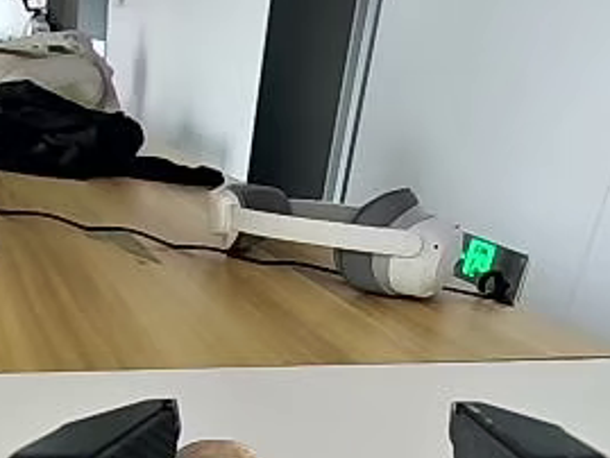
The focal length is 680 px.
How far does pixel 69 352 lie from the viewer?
1.534 ft

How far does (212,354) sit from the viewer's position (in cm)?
50.8

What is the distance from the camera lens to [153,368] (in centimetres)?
46.5

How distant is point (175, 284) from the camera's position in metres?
0.677

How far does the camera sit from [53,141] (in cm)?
120.6

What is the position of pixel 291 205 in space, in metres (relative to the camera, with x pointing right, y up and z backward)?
(-0.016, 0.027, -0.861)

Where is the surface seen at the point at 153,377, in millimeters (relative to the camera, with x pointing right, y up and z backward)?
(-99, -95, -439)

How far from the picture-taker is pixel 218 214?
824mm

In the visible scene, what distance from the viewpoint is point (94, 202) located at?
0.969m

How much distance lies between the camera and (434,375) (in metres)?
0.539

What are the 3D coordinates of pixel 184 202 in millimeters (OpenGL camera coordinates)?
(-183, 36, -1093)

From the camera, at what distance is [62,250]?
71.9 centimetres
